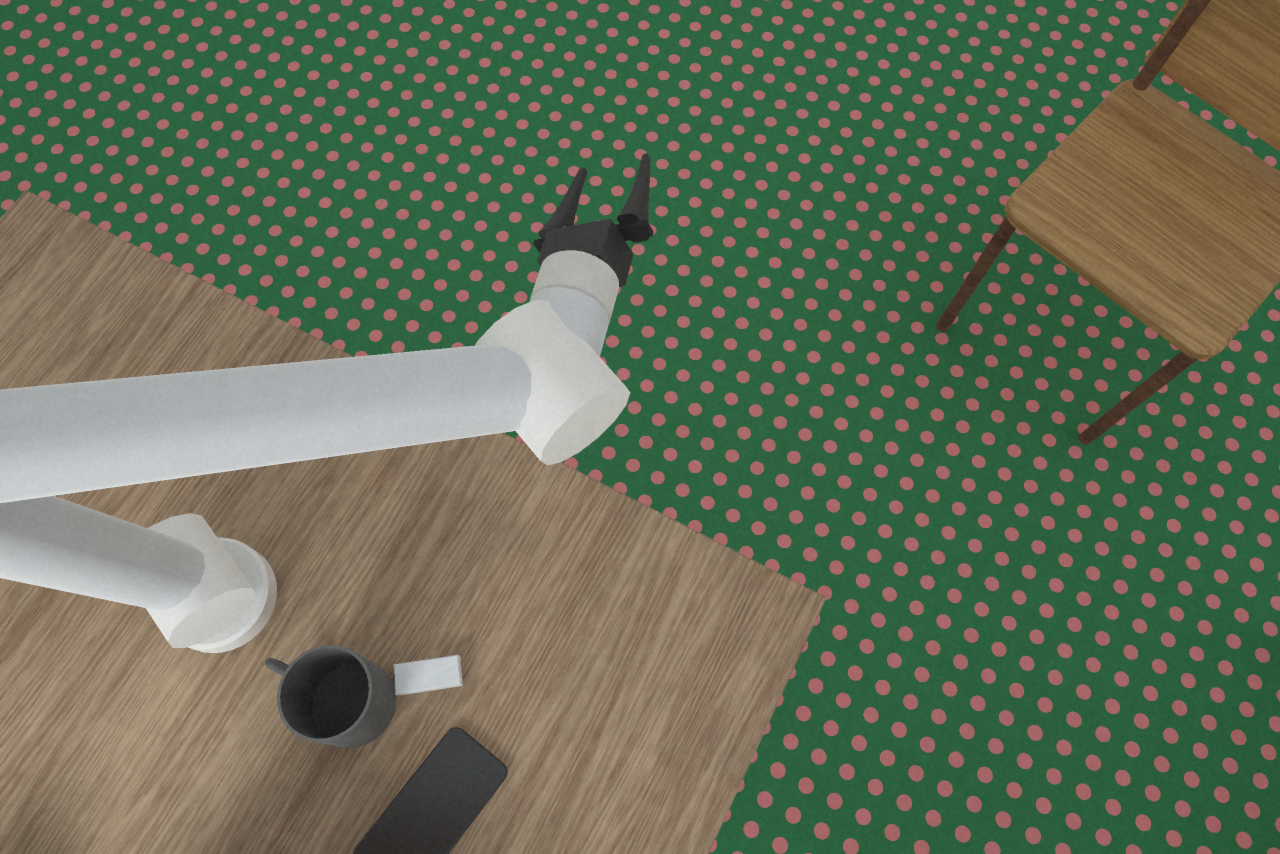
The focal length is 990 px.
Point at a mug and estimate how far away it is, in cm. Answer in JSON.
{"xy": [334, 696], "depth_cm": 101.8}
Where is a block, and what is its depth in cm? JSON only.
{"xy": [427, 675], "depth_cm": 101.6}
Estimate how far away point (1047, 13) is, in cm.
249.4
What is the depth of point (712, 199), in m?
2.284
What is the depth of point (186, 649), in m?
1.037
